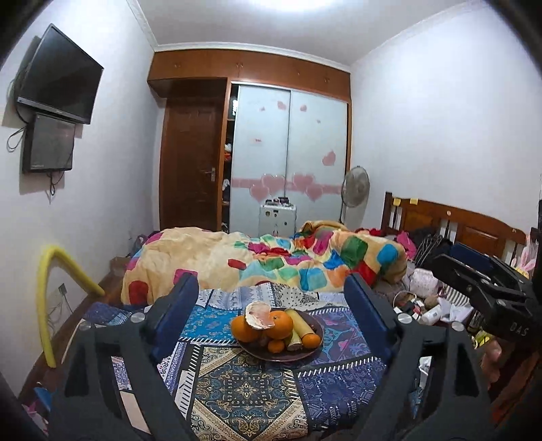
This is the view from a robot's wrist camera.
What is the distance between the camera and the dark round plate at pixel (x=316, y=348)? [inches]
14.2
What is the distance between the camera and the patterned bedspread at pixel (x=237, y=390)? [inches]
10.4
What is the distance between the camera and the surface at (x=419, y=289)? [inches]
34.2
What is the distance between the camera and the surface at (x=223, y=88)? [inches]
88.4
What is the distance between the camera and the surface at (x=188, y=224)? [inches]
110.8
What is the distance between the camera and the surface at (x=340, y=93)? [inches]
88.7
